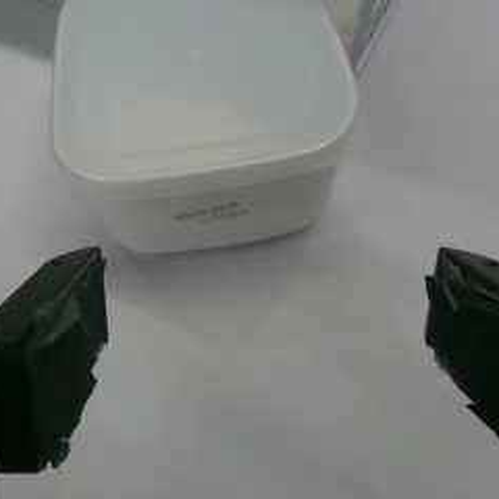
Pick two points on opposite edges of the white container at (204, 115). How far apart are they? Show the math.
True span ~ 10.5 cm
Edge pixels: (53, 126), (350, 126)
Span in pixels = 350 - 53 = 297 px
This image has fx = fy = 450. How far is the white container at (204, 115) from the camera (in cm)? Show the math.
Depth = focal length * true span / span in pixels = 450 * 10.5 / 297 = 15.9 cm
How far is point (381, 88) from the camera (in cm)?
24.8
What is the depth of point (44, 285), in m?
0.081
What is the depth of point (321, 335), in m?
0.186
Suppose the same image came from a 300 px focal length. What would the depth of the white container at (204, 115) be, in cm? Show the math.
Depth = focal length * true span / span in pixels = 300 * 10.5 / 297 = 10.6 cm
